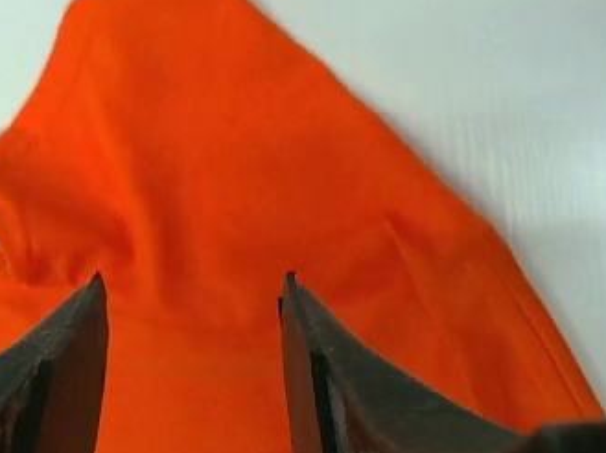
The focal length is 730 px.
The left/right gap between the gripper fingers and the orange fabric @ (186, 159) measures 0.8 cm to the left.
